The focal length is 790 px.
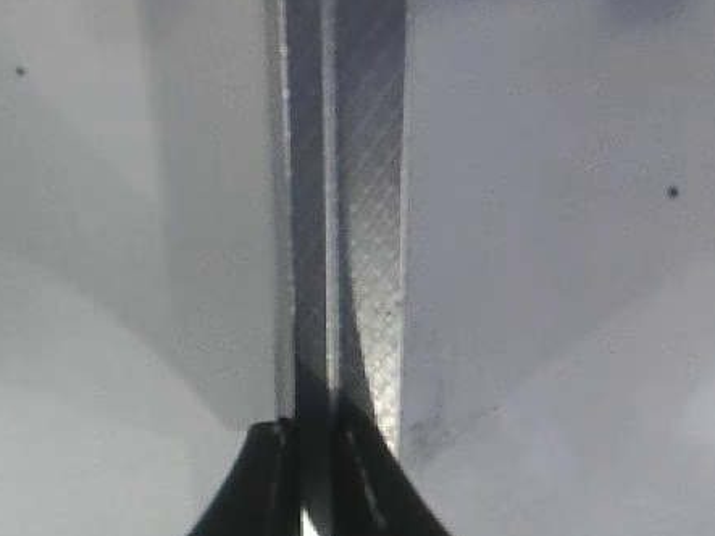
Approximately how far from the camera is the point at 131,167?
125 millimetres

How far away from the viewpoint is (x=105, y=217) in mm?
128

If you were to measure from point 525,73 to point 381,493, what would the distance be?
6.7 cm

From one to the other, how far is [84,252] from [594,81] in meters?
0.09

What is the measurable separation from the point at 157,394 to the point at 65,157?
4.6 centimetres

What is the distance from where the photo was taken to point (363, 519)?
0.298ft

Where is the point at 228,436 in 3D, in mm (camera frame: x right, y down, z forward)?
(-24, 31, 145)

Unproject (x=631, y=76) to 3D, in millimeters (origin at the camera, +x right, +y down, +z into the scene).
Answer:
(42, -30, 127)

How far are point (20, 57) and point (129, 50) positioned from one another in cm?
1.7

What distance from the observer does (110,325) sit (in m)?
0.14

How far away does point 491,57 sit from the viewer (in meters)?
0.12

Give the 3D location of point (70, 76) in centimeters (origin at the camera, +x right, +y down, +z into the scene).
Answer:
(-4.4, -2.9, 12.0)

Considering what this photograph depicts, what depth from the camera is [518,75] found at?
12.3 centimetres

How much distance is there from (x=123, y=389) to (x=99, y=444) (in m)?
0.01

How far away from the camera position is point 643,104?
129 millimetres

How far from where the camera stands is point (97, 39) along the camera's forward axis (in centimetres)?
11.8

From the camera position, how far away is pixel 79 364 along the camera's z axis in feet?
0.46

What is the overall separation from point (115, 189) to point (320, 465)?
57 mm
